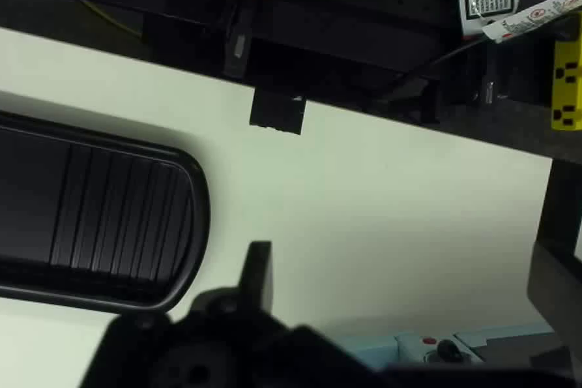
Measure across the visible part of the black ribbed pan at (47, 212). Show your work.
True size ≈ 15.6 cm
Opposite edges: (32, 299), (57, 124)
Apparent size = √((57 - 32)² + (299 - 124)²) = 177 px
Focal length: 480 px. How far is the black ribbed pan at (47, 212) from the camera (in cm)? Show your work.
Depth = focal length × true size / apparent size = 480 × 15.6 / 177 = 42.3 cm
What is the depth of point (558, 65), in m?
0.467
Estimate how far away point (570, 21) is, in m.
0.450
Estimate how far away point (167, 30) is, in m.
0.447
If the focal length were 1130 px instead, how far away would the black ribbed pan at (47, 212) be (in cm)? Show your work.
Depth = focal length × true size / apparent size = 1130 × 15.6 / 177 = 99.6 cm
